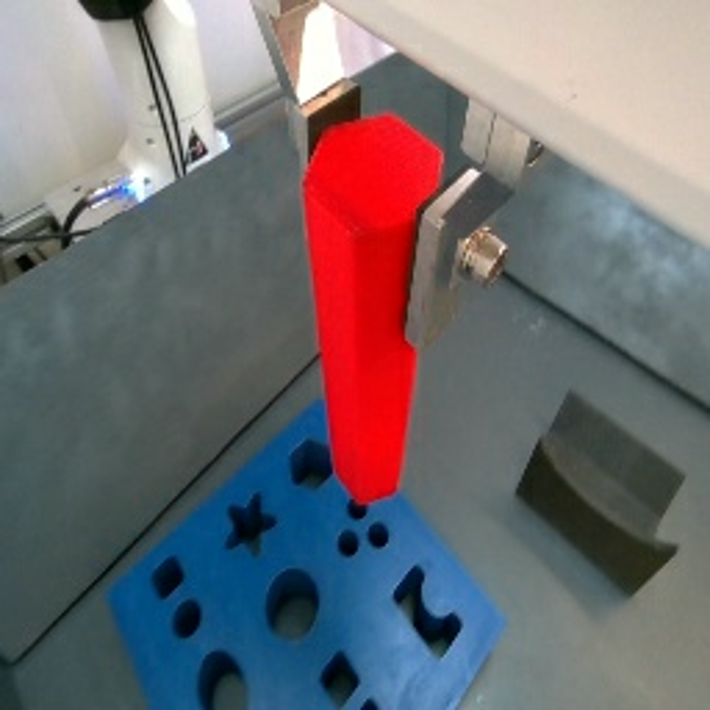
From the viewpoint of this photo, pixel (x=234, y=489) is 39.7 cm away.
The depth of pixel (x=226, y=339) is 47.3 cm.
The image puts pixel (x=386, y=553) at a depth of 36.6 cm.
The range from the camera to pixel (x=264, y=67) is 99.2 cm.
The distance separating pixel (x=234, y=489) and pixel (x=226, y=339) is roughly 13.3 cm.
